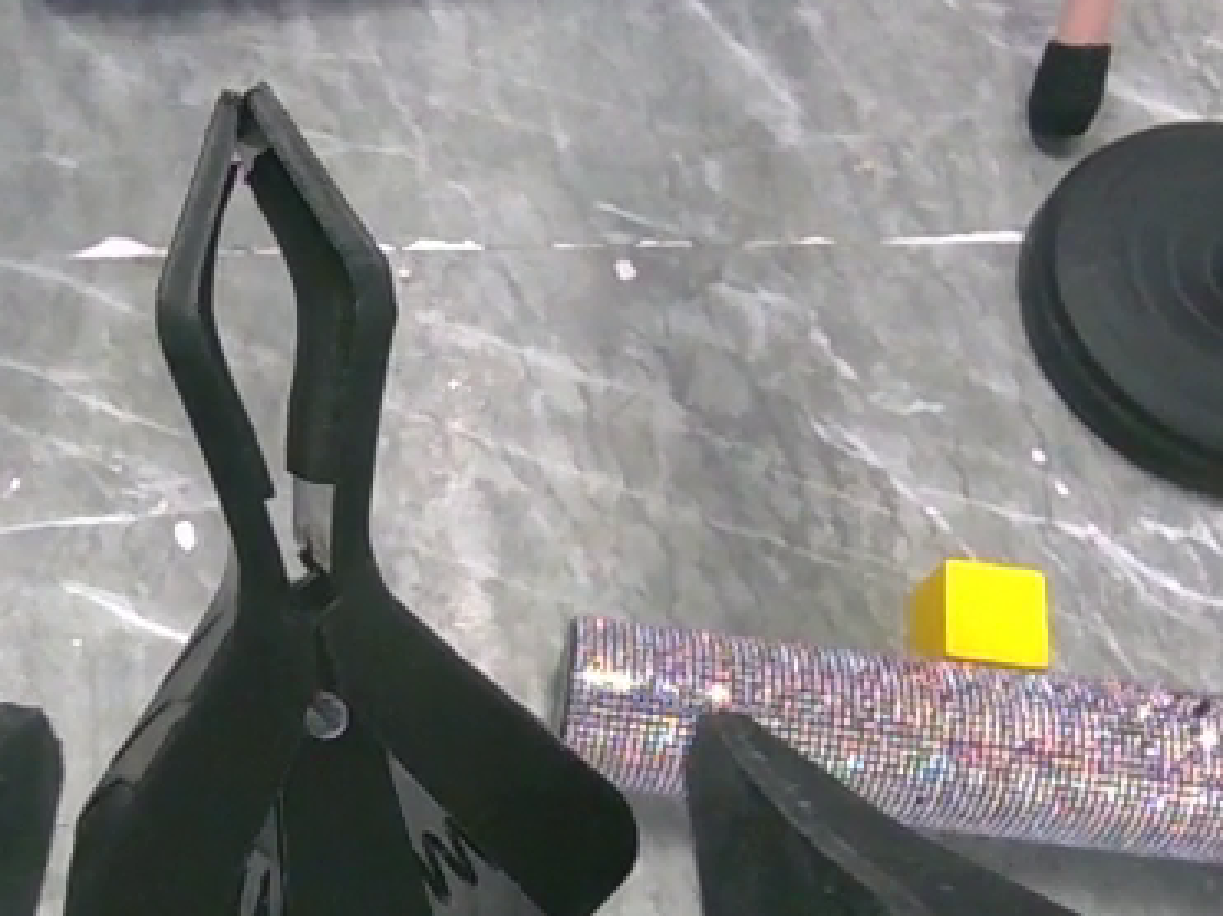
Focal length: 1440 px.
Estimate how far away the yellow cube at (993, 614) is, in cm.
33.1
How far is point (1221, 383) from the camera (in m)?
0.375
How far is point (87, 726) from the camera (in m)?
0.345
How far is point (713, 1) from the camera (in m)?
0.437
